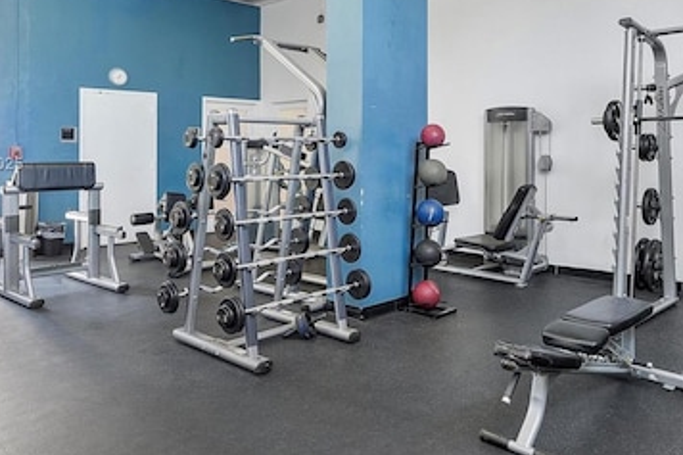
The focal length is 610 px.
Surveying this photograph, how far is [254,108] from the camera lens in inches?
341

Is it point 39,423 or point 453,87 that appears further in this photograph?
point 453,87

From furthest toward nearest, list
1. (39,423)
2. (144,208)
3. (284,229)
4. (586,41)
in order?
(144,208) > (586,41) > (284,229) > (39,423)

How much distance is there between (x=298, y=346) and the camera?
11.9 feet

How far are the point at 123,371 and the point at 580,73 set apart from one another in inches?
167

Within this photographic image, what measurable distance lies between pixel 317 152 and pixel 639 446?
2.53 m

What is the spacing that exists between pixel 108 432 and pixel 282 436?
0.70 m

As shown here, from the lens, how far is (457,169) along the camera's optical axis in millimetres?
6224

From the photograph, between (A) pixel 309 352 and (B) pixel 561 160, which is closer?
(A) pixel 309 352

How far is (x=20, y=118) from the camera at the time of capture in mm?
6599

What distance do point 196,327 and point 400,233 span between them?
4.86 ft

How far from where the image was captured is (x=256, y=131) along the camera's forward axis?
830 cm

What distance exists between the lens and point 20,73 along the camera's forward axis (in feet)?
21.5

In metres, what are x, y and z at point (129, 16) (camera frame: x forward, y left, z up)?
(7.34, 2.55, 2.58)

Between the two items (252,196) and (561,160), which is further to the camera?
(252,196)

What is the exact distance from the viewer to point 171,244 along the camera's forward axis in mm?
3723

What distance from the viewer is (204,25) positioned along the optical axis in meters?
8.07

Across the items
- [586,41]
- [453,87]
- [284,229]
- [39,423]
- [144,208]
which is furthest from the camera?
[144,208]

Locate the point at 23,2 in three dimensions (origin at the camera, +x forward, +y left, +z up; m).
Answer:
(6.52, 3.35, 2.41)

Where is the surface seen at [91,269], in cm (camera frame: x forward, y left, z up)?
(533, 207, -33)

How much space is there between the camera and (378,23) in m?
4.00

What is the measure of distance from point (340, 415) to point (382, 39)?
8.23 ft

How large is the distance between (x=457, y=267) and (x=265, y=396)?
3.11 metres
